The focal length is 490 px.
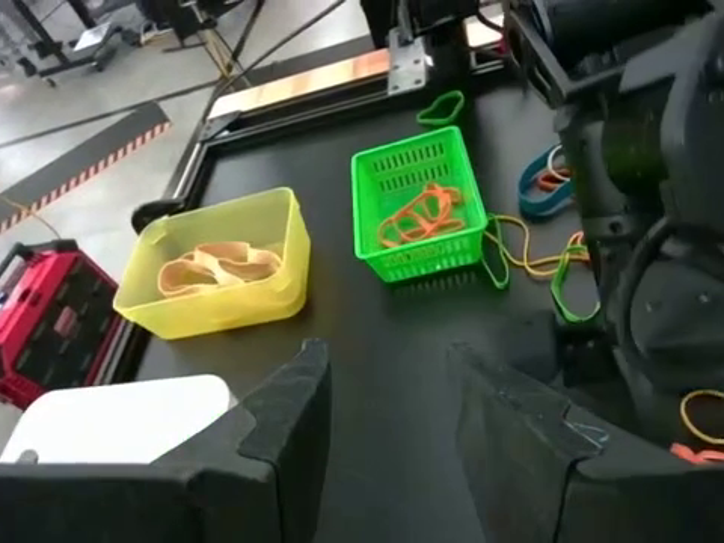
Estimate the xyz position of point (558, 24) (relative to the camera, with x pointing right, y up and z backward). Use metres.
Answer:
(0.092, 0.115, -0.231)

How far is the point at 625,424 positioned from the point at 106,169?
9.769ft

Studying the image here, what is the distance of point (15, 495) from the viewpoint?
0.112 ft

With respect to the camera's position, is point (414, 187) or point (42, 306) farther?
point (42, 306)

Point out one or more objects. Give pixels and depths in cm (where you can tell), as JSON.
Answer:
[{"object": "translucent yellow-green plastic basket", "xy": [220, 272], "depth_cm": 49.8}, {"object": "small bright green mesh basket", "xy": [420, 204]}]

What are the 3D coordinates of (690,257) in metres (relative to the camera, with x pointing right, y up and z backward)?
(0.141, 0.006, -0.213)

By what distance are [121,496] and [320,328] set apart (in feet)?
1.398

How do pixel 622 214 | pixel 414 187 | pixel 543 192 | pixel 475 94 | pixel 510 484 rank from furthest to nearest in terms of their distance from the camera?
pixel 475 94 → pixel 414 187 → pixel 543 192 → pixel 622 214 → pixel 510 484

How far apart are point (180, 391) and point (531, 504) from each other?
1.120 feet

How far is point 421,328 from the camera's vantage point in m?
0.424

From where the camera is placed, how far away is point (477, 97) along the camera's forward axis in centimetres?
61.4

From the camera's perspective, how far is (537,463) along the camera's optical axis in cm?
6.6

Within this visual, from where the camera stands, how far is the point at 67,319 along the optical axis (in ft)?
5.236

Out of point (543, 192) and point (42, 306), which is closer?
point (543, 192)

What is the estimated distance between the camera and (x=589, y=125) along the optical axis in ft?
0.777

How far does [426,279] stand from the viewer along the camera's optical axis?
45.5 cm

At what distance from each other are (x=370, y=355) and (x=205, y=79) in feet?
10.282

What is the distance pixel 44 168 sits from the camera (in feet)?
9.876
